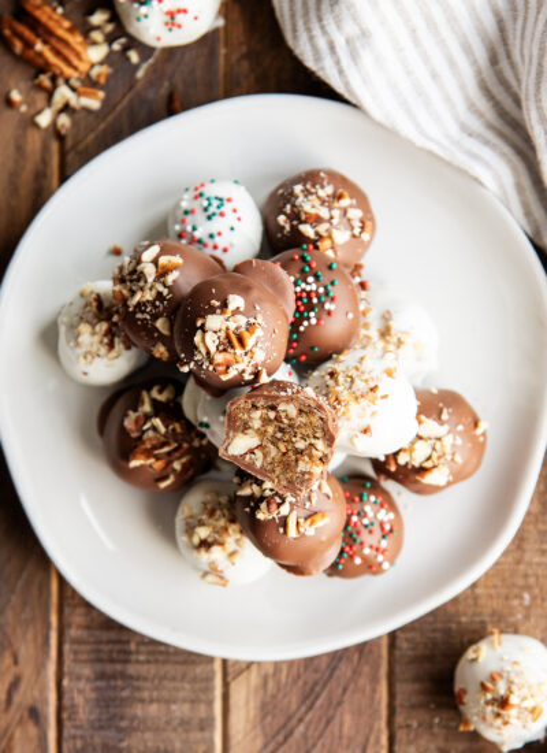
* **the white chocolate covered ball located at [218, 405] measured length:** 1.6 inches.
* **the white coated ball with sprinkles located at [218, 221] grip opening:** 1.3 inches.
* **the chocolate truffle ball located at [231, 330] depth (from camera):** 15.2 inches.
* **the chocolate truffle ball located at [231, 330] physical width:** 1.4 inches.
